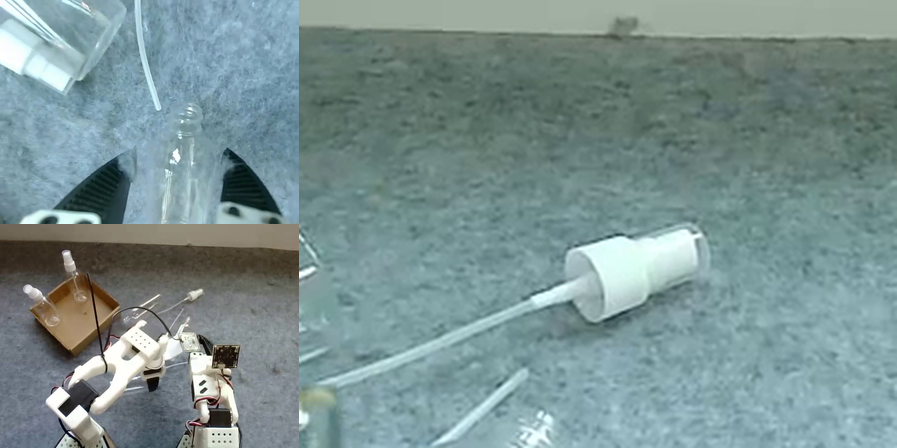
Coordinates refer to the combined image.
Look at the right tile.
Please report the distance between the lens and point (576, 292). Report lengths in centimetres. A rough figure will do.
29
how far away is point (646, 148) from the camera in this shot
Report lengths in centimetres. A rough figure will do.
38
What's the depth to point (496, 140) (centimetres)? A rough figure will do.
38
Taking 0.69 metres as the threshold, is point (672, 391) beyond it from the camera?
No.
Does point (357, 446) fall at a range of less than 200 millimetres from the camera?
No.
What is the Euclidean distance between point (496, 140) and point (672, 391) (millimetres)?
144
